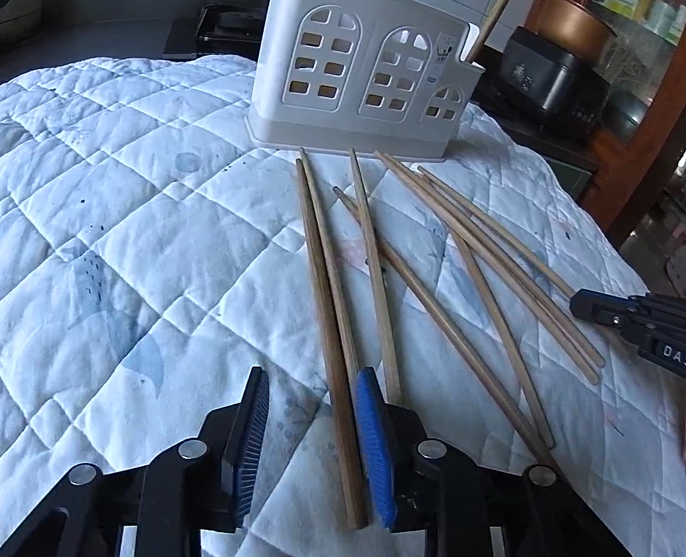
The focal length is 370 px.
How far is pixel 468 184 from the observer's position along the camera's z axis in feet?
1.101

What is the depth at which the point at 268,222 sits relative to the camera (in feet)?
0.696

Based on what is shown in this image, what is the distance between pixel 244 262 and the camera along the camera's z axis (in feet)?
0.607

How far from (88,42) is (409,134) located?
2.112ft

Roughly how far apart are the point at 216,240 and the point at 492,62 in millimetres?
1298

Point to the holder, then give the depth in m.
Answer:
[358, 63], 0.241 m

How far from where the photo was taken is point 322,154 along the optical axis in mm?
289

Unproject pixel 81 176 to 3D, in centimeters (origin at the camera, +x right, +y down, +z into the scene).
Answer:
(-17.2, -6.9, 19.5)

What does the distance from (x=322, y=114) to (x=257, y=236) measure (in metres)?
0.128

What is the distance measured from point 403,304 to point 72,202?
0.205 metres

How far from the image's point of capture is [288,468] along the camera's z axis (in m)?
0.123

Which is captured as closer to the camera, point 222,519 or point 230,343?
point 222,519

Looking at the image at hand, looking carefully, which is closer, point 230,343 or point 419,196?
point 230,343

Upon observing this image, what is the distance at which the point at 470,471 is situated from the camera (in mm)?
68

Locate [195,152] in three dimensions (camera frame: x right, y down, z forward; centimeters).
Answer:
(-10.5, -9.2, 24.4)

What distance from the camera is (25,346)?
0.379 feet

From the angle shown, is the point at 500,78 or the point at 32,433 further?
the point at 500,78

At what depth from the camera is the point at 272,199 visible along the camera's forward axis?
22.8cm
